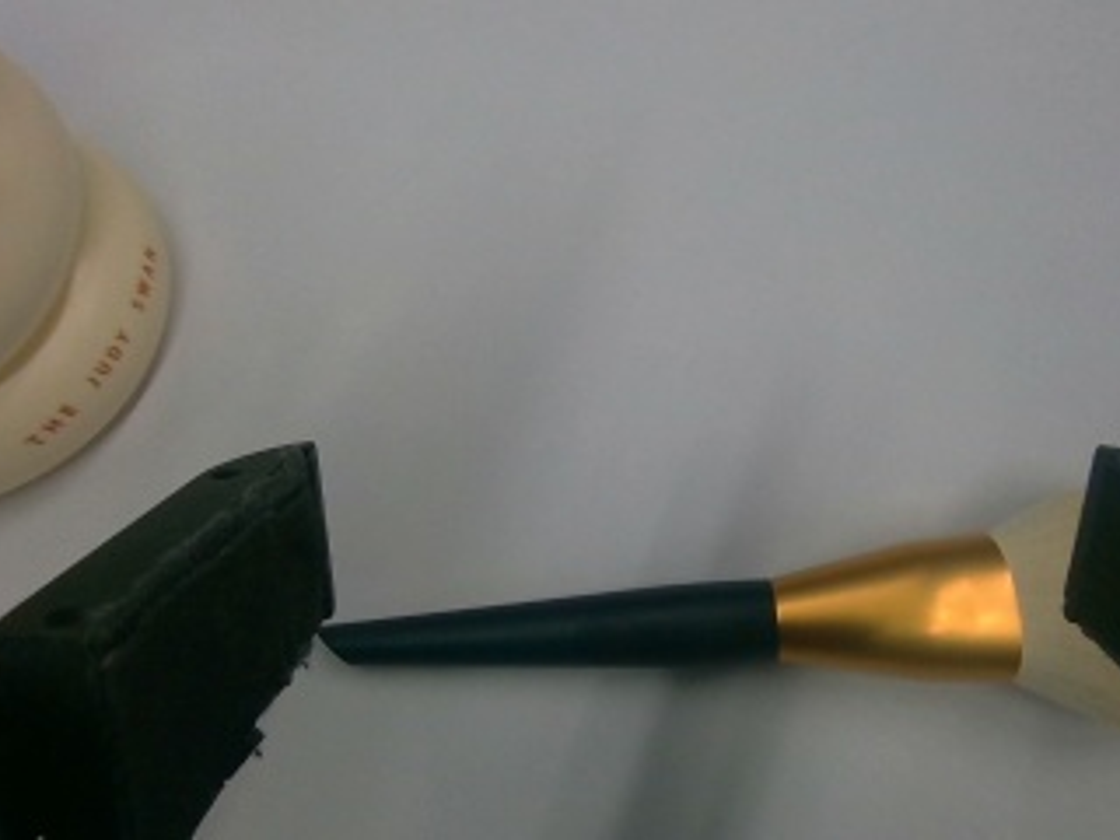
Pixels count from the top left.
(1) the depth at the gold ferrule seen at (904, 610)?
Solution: 15.0 cm
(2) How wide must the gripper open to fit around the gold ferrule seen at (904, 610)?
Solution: 2.5 cm
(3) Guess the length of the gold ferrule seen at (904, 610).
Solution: 4.6 cm
